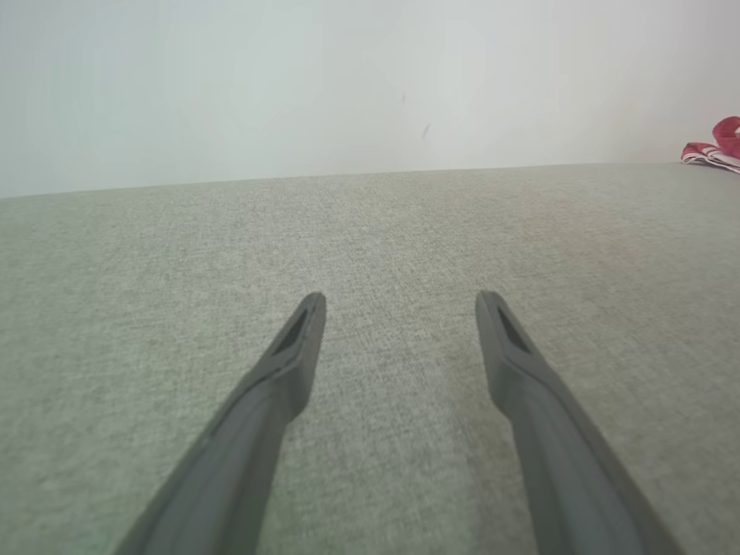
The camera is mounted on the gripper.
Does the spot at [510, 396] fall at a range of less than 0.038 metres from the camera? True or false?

false

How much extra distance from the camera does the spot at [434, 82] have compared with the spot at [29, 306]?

0.315 metres

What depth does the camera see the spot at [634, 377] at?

0.112 metres

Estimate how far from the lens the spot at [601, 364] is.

0.115 metres

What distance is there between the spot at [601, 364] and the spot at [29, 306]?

0.198 metres

